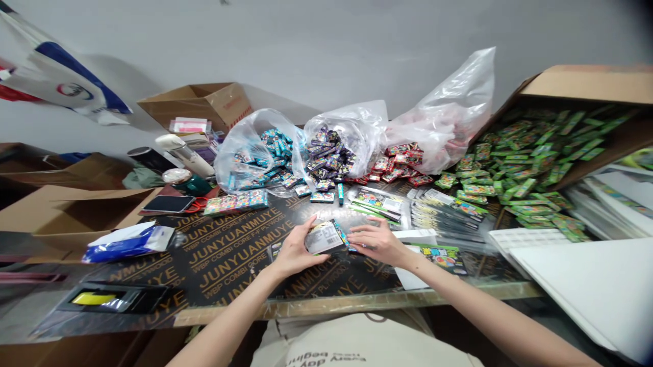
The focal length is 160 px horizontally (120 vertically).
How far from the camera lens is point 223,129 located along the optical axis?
736 mm

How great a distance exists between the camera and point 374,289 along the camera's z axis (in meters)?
0.375

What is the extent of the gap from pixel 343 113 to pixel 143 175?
5.136ft

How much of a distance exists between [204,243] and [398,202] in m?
0.631

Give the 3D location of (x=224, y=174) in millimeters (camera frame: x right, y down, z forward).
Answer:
(-401, -37, 608)

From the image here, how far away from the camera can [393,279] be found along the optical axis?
389mm

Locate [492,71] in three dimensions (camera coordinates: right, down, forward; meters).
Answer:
(0.531, -0.482, 0.522)

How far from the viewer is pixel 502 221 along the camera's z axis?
51.3 cm

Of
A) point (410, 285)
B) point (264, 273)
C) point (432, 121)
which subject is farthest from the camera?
point (432, 121)

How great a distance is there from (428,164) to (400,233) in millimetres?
342

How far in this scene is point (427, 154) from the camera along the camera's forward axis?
53.6 centimetres

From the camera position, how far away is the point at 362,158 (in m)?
0.562

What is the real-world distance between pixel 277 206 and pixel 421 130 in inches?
23.01

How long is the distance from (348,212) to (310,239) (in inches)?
8.28

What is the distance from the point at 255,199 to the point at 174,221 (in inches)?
11.40

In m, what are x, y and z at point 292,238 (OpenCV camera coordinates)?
(-0.077, 0.151, 0.326)

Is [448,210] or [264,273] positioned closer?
[264,273]

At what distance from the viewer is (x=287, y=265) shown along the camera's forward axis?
29.6cm

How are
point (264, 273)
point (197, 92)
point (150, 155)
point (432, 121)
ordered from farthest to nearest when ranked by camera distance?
point (197, 92)
point (150, 155)
point (432, 121)
point (264, 273)

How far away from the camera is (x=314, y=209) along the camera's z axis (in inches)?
21.65

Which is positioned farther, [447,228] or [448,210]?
[448,210]

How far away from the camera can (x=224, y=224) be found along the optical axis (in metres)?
0.522
